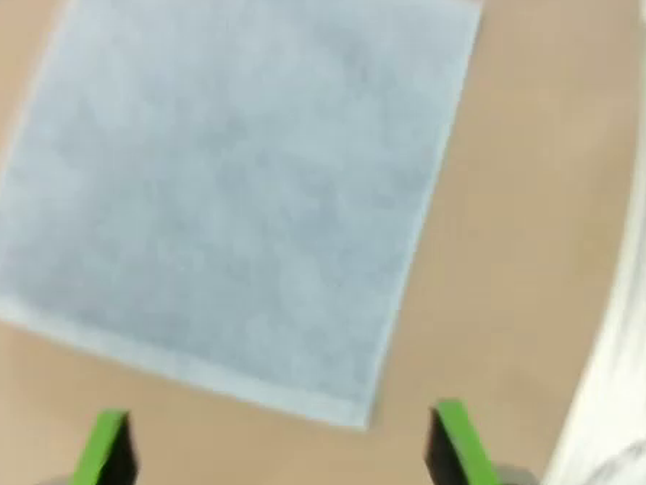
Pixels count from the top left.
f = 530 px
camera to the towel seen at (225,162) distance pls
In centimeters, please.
about 37.7 cm
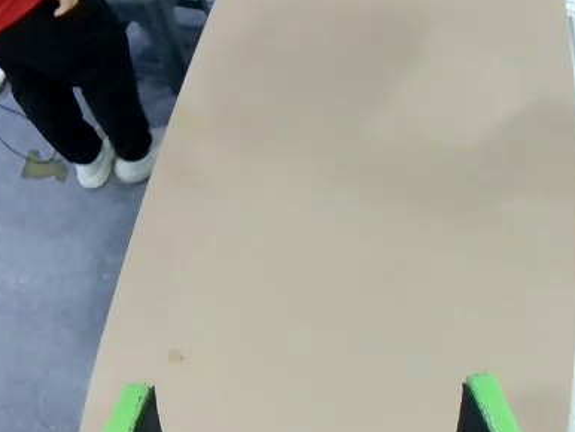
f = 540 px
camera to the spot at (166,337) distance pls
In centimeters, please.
about 65.1 cm
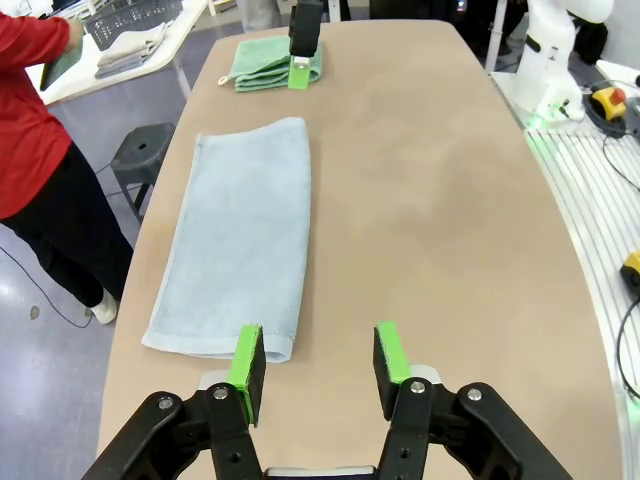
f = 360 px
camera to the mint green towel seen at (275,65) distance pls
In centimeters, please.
about 62.6 cm
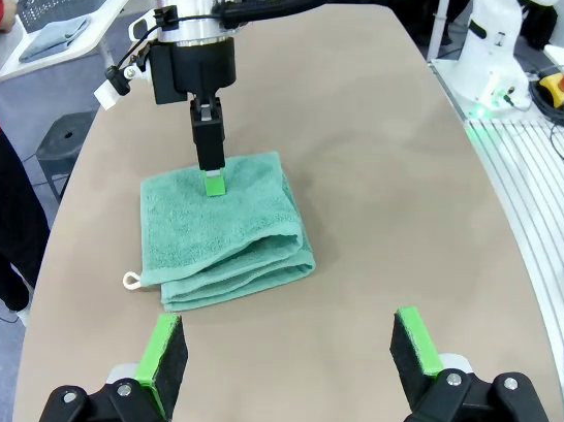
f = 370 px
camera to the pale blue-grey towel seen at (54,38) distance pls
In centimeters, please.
about 78.0 cm
